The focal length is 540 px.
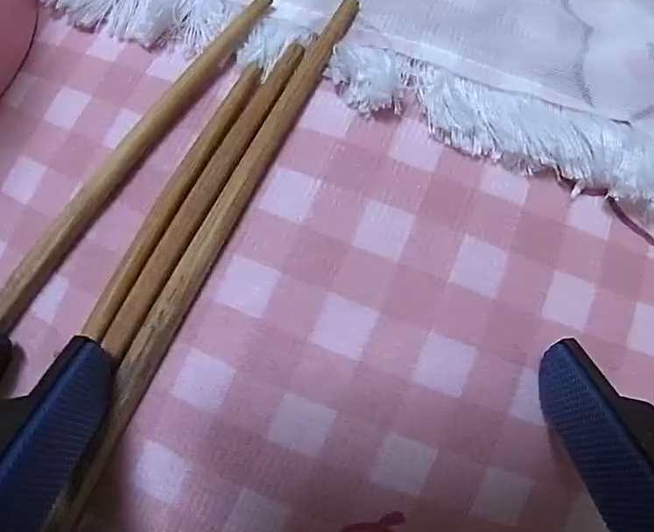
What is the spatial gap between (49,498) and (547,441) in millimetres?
105

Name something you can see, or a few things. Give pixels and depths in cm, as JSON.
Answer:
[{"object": "pink checked tablecloth", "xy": [410, 269], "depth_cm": 12.5}]

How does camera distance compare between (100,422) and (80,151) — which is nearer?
(100,422)

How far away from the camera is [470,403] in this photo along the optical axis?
0.12 metres

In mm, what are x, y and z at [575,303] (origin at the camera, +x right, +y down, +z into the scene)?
(60, 10, 121)

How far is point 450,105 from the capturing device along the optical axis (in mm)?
132

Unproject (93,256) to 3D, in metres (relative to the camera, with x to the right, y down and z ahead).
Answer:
(-0.059, -0.001, 0.128)

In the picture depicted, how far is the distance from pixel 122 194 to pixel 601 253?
0.404 ft

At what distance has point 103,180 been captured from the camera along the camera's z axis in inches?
5.14

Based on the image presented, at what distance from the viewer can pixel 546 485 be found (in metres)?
0.11

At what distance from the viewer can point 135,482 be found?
0.11 metres

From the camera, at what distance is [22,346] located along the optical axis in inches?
4.83

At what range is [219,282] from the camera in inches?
4.94

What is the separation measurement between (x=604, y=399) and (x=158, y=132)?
12.2 cm

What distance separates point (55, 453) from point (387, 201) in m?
0.09

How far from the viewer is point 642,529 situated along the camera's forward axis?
0.226 feet
